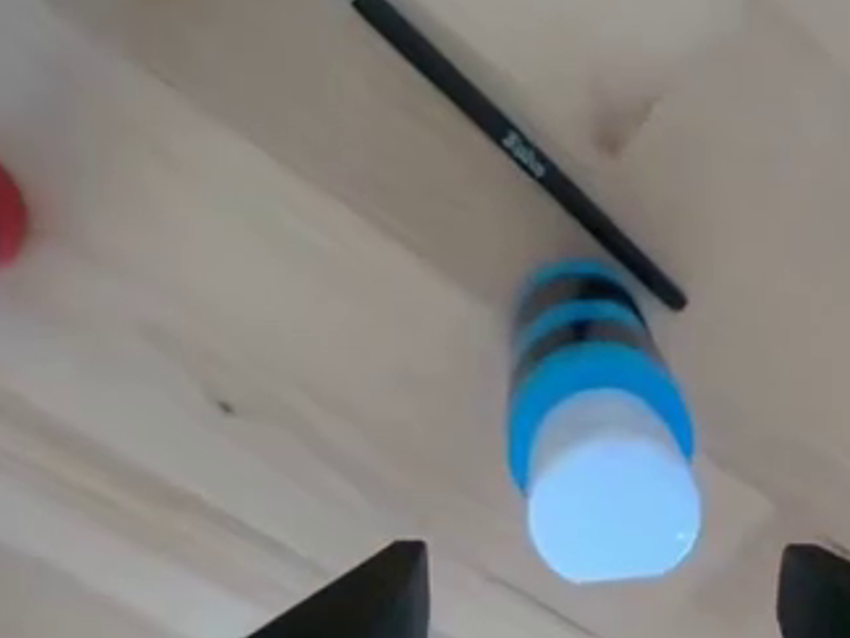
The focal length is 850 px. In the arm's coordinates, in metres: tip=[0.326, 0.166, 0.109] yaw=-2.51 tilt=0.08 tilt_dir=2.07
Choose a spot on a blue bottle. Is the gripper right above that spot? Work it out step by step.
Blue bottle: at (596, 442)
Where the gripper would land: (605, 495)
Offset right in the picture ≈ -0.001 m
Offset up in the picture ≈ 0.008 m
Picture right, in the arm's axes = (cos(yaw), sin(yaw)) = (cos(-2.51), sin(-2.51)) = (-0.807, -0.590)
Picture up, in the arm's axes = (-sin(yaw), cos(yaw)) = (0.590, -0.807)
Move = offset right × picture right + offset up × picture up = -0.001 × (-0.807, -0.590) + 0.008 × (0.590, -0.807) = (0.006, -0.006) m
Target = tip + move = (0.326, 0.166) + (0.006, -0.006) = (0.332, 0.160) m
Distance to move = √(0.006² + (-0.006)²) = 0.008 m
Lined up (within 0.02 m)? 0.008 < 0.02, so yes
